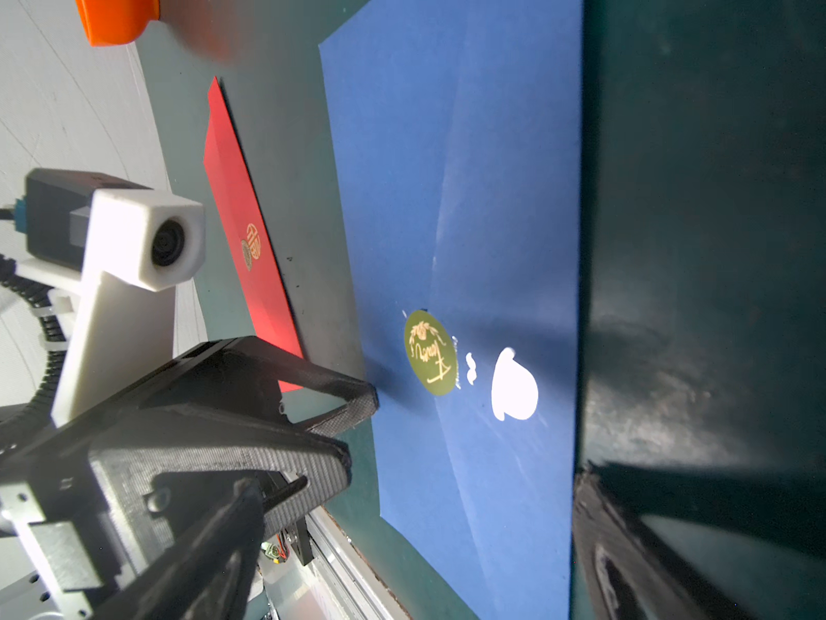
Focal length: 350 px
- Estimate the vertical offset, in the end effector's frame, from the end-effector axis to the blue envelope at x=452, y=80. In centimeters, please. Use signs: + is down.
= -9.7
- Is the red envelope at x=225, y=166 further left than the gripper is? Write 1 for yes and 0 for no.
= 1
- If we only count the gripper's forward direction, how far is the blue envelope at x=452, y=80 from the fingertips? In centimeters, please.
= 5.3
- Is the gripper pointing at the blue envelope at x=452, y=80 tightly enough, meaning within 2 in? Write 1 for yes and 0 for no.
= 0
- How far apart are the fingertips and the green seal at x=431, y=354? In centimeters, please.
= 5.0
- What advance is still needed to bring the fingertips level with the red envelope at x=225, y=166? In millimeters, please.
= 235
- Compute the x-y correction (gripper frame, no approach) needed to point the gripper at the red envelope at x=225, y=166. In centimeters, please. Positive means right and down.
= (-15.4, -5.5)
